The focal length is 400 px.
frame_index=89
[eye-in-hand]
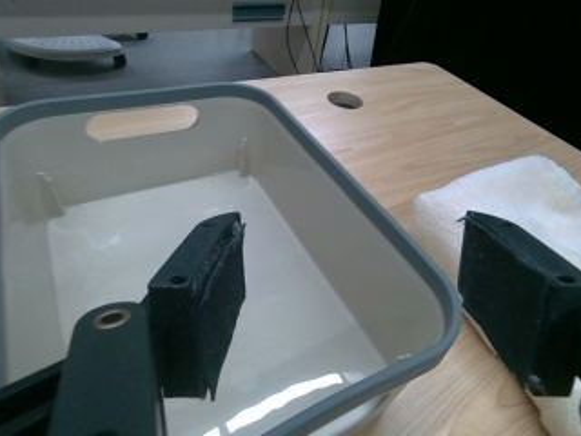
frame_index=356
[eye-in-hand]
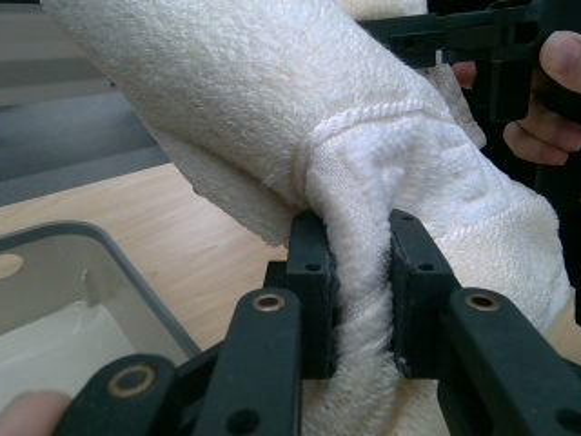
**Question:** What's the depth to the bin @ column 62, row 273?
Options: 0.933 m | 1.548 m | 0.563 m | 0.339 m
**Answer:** 0.339 m

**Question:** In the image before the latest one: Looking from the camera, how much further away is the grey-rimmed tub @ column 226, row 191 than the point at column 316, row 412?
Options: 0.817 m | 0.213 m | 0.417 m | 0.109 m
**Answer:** 0.213 m

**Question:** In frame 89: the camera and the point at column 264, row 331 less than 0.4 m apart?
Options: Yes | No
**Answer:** Yes

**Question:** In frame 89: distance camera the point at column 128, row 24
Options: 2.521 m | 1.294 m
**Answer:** 1.294 m

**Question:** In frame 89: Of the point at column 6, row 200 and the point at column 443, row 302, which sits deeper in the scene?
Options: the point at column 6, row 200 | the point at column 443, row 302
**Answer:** the point at column 6, row 200

